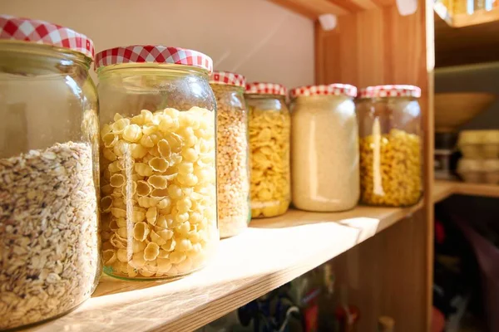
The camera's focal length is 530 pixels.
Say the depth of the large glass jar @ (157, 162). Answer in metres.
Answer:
About 0.387 m from the camera.
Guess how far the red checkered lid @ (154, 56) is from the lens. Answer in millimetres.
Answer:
Roughly 378 mm from the viewpoint.
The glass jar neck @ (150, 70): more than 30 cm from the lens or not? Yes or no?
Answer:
Yes
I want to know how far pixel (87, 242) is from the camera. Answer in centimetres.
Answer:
Somewhere near 35.7 cm.
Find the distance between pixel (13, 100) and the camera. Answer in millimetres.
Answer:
Its depth is about 347 mm.
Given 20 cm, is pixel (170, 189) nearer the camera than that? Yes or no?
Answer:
No
